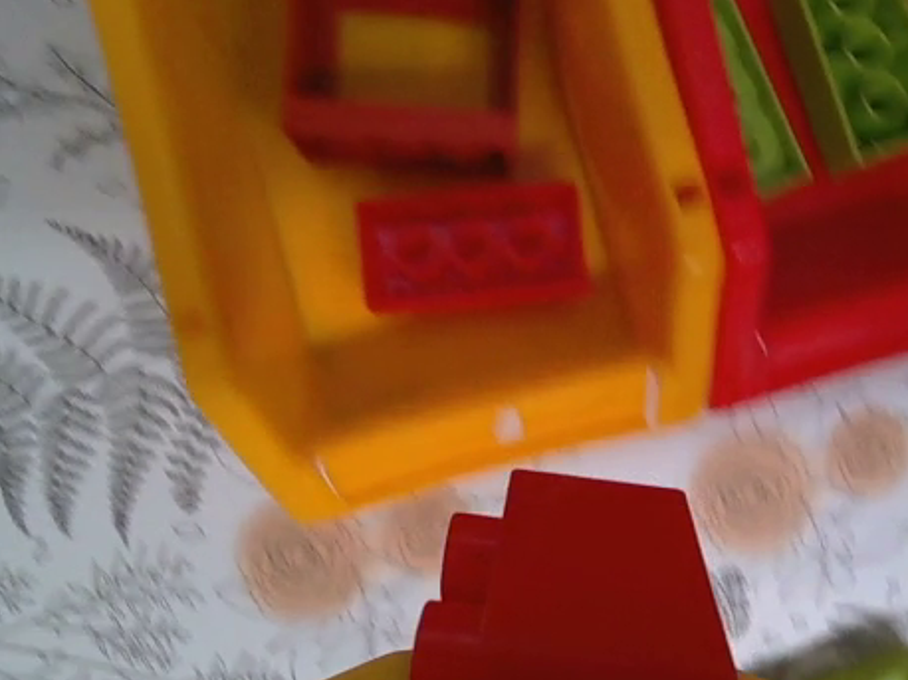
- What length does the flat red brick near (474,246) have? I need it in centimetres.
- 6.3 cm
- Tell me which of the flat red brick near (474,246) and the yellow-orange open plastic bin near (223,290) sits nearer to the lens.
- the yellow-orange open plastic bin
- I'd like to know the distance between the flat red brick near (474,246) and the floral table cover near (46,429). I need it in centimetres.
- 14.7 cm
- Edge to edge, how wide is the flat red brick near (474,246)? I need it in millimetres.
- 35 mm
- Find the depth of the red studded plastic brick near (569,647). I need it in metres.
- 0.056 m
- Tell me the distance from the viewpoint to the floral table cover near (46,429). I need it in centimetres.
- 24.0 cm
